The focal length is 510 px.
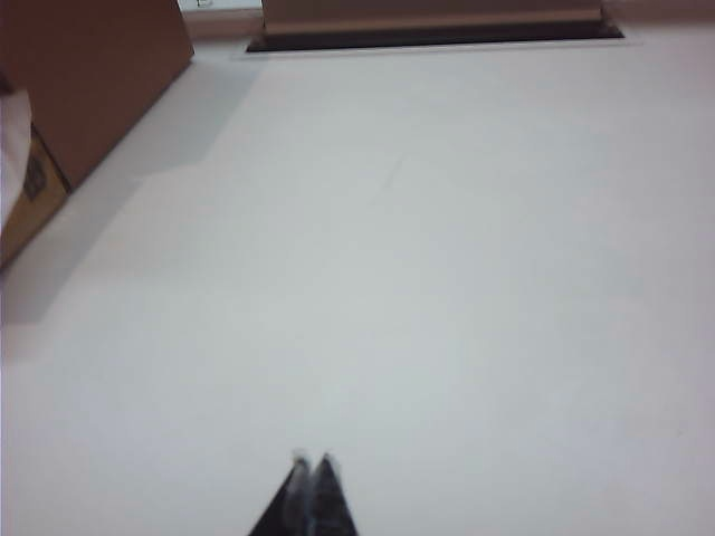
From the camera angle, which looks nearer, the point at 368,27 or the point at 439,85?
the point at 439,85

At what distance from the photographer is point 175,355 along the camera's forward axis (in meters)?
0.248

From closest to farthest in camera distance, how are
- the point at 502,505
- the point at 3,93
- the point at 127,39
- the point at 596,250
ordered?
the point at 502,505
the point at 596,250
the point at 3,93
the point at 127,39

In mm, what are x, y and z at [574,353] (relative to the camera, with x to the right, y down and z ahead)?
(97, 40, 234)

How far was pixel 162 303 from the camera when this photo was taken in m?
0.275

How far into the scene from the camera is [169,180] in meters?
0.364

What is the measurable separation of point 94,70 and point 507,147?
306mm

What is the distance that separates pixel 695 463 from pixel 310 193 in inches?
9.95

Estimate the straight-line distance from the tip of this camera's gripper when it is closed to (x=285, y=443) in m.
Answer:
0.123

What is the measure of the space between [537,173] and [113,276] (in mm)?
274

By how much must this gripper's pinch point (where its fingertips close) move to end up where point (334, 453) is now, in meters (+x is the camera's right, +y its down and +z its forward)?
(-0.003, 0.039, 0.110)

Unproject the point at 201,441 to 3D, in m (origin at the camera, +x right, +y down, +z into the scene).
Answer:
(-0.068, 0.073, 0.214)

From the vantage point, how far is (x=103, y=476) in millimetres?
205

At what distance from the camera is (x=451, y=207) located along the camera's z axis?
0.321 metres

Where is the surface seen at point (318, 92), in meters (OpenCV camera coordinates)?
(-0.040, -0.156, 0.455)

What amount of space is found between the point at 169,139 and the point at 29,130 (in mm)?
118

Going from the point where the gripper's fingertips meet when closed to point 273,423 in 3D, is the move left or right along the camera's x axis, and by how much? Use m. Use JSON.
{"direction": "left", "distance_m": 0.030}

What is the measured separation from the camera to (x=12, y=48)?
11.81 inches

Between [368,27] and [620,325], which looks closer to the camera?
[620,325]

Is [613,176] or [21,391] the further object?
[613,176]

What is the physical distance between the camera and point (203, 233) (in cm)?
31.7

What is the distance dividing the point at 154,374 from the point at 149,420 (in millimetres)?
25

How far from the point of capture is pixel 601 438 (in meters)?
0.204

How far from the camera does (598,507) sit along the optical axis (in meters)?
0.185

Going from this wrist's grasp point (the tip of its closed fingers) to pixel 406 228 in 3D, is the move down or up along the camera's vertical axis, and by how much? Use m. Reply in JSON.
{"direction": "up", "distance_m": 0.060}

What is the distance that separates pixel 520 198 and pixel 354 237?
0.109 meters

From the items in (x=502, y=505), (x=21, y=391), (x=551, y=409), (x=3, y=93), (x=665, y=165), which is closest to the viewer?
(x=502, y=505)
